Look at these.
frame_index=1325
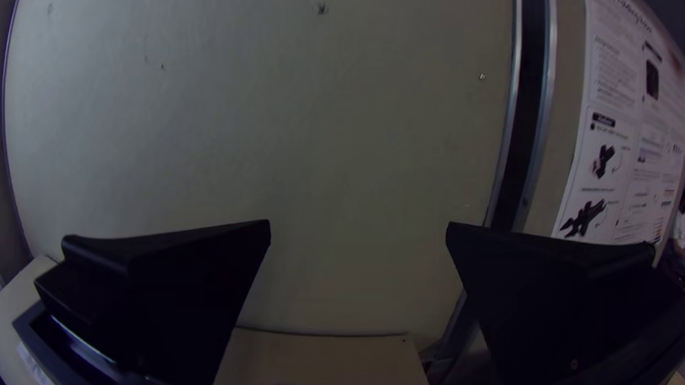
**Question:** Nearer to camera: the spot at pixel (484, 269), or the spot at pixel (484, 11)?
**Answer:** The spot at pixel (484, 269).

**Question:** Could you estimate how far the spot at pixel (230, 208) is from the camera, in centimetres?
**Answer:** 49.6 cm.

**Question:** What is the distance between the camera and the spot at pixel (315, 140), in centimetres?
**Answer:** 46.3 cm.

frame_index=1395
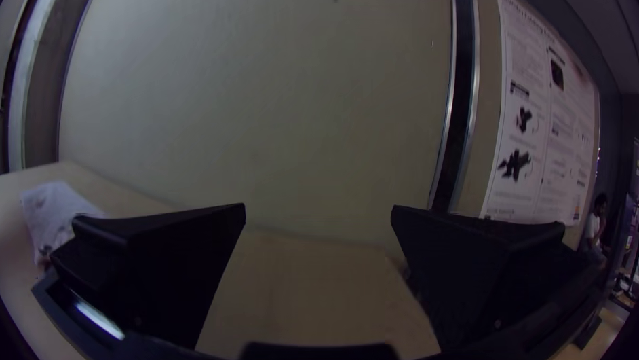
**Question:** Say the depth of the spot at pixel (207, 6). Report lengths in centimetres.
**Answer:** 48.5 cm.

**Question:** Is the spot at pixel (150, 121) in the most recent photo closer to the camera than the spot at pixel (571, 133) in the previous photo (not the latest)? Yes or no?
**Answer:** No.

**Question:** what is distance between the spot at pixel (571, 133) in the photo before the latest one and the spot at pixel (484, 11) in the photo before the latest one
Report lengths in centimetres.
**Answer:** 33.5 cm.

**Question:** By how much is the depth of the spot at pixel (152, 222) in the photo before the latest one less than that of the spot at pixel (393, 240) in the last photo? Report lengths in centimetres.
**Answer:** 13.4 cm.

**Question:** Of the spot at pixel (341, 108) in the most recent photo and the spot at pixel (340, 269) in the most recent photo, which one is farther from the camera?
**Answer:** The spot at pixel (341, 108) in the most recent photo.

